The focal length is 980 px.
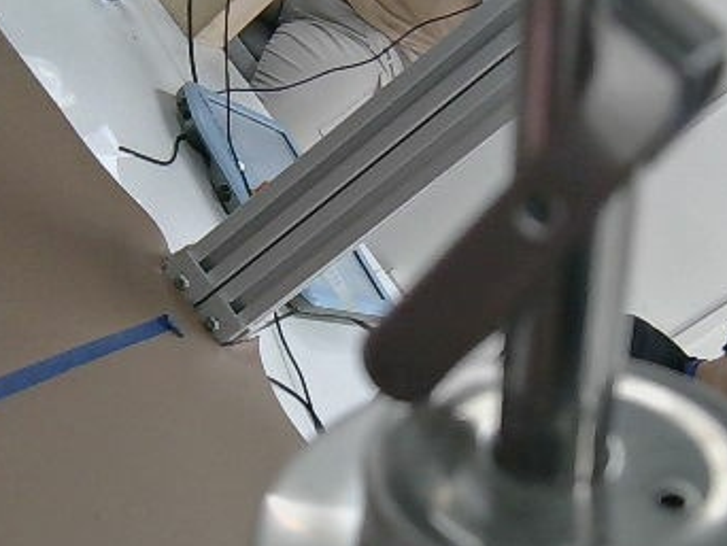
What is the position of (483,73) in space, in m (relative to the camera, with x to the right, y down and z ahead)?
(0.068, -0.112, 0.563)

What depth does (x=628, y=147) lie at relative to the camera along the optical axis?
11.6 cm

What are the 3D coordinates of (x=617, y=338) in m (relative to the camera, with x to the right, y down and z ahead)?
(0.034, 0.009, 0.129)

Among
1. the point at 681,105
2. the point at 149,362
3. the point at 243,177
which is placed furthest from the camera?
the point at 243,177

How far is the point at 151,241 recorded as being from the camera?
65.8cm

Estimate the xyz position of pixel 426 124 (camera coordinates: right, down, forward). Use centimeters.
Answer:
(3.6, -8.5, 57.5)

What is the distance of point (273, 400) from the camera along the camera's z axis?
656 mm

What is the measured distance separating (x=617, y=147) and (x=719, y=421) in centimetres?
4.7

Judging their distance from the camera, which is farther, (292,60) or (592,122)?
(292,60)

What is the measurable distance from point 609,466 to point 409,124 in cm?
45.9

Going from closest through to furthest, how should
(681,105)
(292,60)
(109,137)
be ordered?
1. (681,105)
2. (109,137)
3. (292,60)

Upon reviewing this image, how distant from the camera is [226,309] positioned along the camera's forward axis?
0.63 m

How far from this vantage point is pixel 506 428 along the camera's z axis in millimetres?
133

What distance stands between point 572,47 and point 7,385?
1.333ft

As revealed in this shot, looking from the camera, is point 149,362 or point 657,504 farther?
point 149,362

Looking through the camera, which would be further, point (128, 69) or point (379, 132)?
point (128, 69)

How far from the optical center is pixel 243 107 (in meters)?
1.20

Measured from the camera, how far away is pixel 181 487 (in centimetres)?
52.1

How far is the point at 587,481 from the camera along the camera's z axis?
130 millimetres

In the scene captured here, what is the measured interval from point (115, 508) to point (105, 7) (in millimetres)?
806

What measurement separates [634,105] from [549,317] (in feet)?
0.09

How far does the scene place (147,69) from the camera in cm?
112.7

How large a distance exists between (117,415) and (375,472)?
1.331 ft
